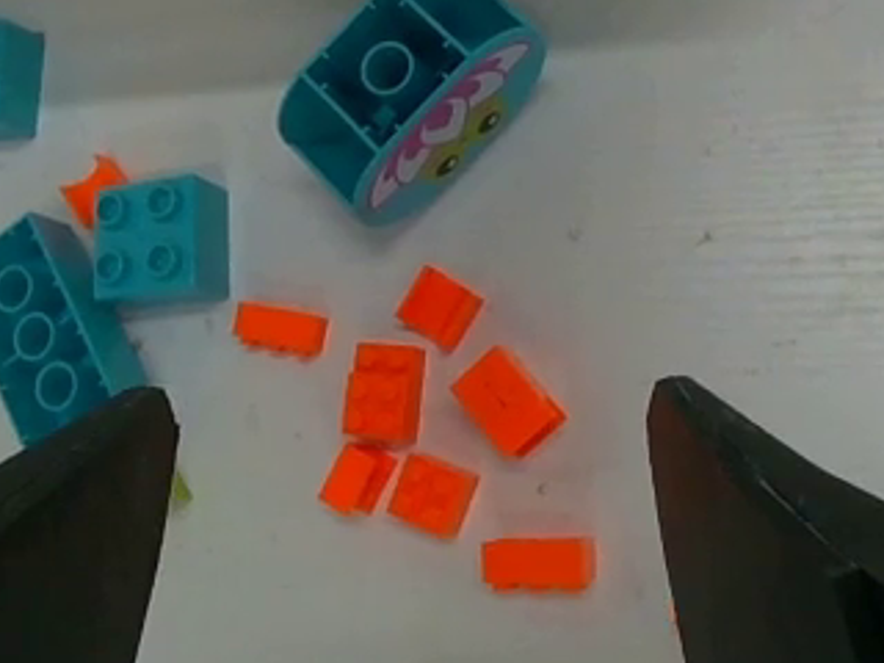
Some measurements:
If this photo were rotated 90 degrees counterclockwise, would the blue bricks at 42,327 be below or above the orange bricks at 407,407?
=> Below
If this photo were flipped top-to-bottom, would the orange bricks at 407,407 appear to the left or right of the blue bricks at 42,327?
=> Right
